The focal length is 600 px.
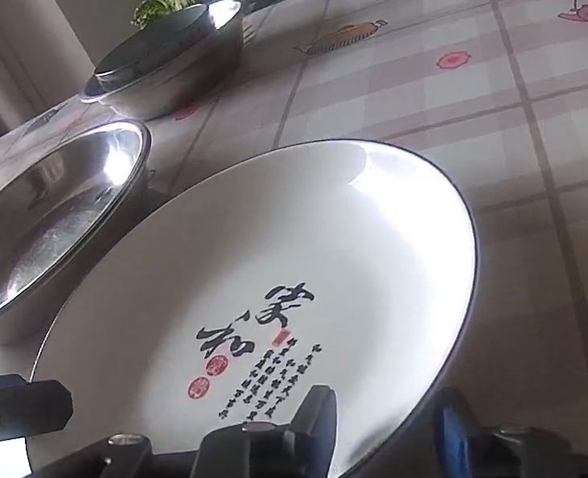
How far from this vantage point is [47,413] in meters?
0.178

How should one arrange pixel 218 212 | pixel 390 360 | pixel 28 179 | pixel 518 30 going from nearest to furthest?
pixel 390 360, pixel 218 212, pixel 518 30, pixel 28 179

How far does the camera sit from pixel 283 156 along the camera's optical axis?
236 mm

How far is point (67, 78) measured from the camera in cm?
187.2

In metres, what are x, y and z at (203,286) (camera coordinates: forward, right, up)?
(0.232, -0.035, -0.018)

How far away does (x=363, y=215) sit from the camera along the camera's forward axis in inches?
8.22

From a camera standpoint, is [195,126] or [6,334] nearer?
[6,334]

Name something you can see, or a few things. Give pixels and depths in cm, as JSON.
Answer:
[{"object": "plate", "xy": [292, 251], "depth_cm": 22.3}]

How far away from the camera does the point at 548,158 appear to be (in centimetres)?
23.5

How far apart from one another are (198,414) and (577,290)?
0.131 m

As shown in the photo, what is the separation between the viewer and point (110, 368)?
0.215m

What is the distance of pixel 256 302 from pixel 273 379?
0.035 meters

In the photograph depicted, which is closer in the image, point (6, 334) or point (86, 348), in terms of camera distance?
point (86, 348)

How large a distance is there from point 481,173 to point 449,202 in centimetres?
8.4

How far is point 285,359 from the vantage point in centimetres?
19.2

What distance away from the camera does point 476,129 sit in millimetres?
274

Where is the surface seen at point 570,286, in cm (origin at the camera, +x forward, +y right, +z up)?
(18.1, 9.0, -1.5)

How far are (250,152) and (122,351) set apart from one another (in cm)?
17.2
